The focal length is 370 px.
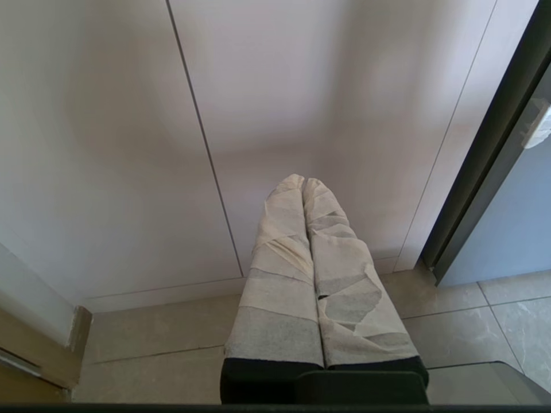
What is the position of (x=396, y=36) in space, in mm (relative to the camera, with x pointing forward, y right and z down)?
(563, 177, -251)

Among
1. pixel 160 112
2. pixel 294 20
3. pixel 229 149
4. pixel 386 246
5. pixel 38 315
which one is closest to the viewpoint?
pixel 294 20

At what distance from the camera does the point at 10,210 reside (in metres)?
0.699

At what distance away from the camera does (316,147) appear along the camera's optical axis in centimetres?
71.8

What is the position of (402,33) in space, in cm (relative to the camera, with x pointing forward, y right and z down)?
(55.9, 18.5, -25.4)

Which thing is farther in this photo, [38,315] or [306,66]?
[38,315]

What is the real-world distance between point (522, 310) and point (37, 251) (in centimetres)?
127.8

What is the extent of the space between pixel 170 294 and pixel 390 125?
0.740 m

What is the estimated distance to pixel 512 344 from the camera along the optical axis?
104.1 centimetres

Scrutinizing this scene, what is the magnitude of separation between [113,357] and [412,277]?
90.4cm

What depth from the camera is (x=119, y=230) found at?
80.7 cm

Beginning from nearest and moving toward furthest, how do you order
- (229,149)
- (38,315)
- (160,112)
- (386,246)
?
(160,112) < (229,149) < (38,315) < (386,246)

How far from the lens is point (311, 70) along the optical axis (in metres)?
0.587

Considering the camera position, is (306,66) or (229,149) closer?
(306,66)

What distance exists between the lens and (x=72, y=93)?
1.802ft

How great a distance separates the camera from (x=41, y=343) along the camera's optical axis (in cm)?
84.0

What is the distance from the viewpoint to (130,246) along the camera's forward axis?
0.858 meters

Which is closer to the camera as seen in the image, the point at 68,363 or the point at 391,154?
the point at 391,154

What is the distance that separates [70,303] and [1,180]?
18.54 inches

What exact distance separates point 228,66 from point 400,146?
38.0cm

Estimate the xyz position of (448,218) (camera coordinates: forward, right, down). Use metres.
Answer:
(0.973, 0.440, 0.030)

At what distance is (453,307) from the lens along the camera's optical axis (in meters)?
1.110

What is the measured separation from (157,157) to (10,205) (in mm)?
296
